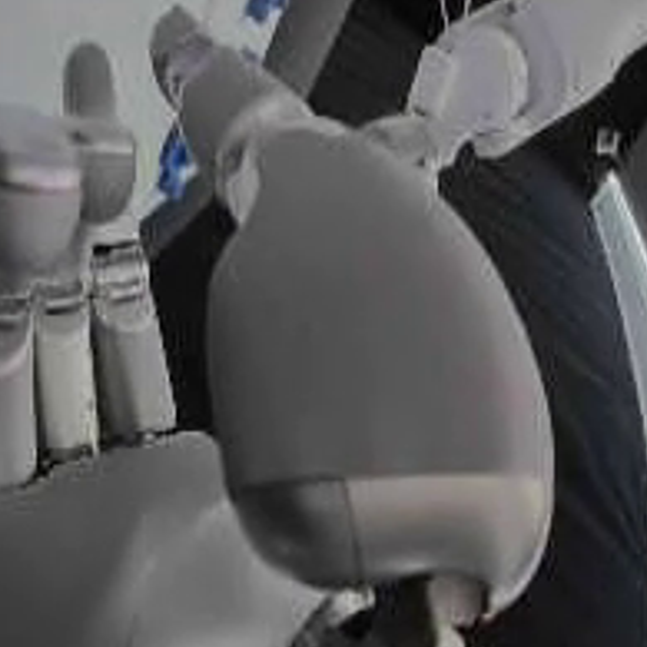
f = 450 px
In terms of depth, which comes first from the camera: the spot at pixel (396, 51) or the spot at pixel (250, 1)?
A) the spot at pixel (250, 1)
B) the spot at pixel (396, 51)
A
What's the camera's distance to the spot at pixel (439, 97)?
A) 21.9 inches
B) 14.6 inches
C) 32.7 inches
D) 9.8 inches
B
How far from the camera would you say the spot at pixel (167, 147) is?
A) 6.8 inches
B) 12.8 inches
B
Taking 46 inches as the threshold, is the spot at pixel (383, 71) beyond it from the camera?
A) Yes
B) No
A
